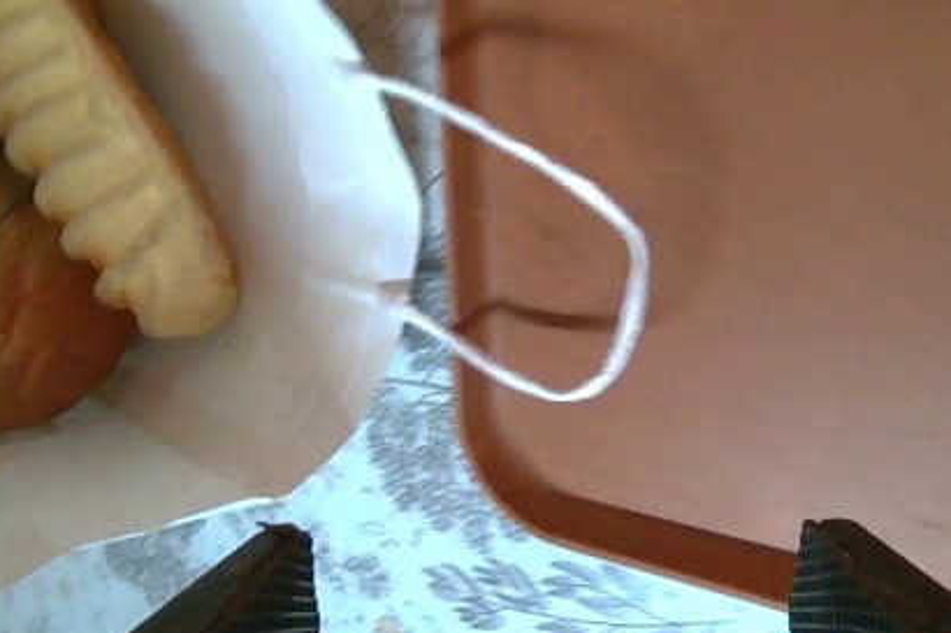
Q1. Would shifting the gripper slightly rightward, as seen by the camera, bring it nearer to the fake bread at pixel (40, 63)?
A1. no

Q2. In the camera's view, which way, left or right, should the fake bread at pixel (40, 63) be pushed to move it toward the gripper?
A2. right

